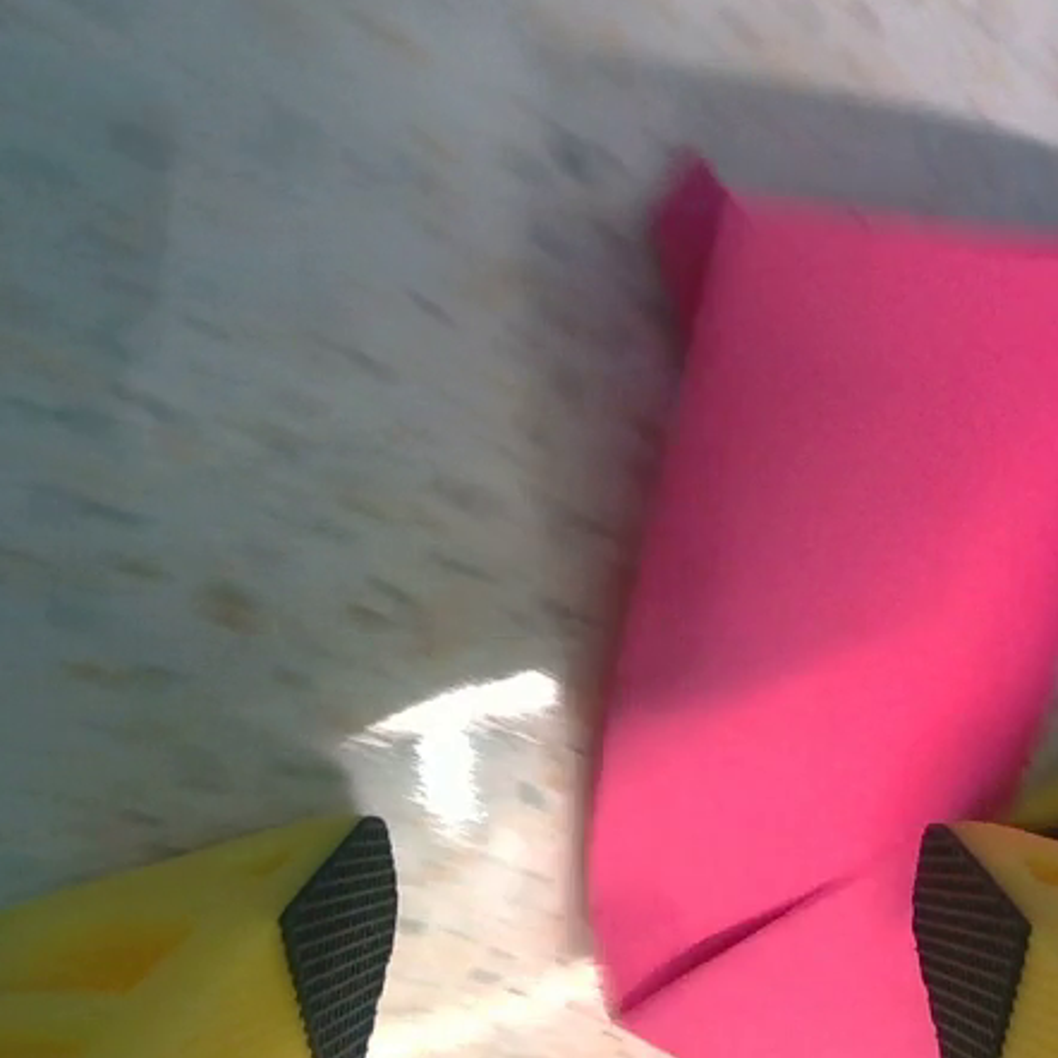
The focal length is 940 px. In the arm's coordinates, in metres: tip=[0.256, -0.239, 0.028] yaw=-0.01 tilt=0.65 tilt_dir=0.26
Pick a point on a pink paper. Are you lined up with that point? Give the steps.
Pink paper: pixel (920, 400)
Where the gripper would land if lowered straight down: (556, 775)
Error right in the image: about 0.050 m
Error up in the image: about 0.039 m
Image right, in the arm's axes = (cos(yaw), sin(yaw)) = (cos(-0.01), sin(-0.01)) = (1.000, -0.010)
Image up, in the arm's axes = (-sin(yaw), cos(yaw)) = (0.010, 1.000)
Move = error right * image right + error up * image up = 0.050 * (1.000, -0.010) + 0.039 * (0.010, 1.000) = (0.050, 0.038) m
Target = tip + move = (0.256, -0.239) + (0.050, 0.038) = (0.306, -0.201) m
Distance to move = sqrt(0.050^2 + 0.038^2) = 0.063 m
Lined up (within 0.02 m)? 0.063 >= 0.02, so no
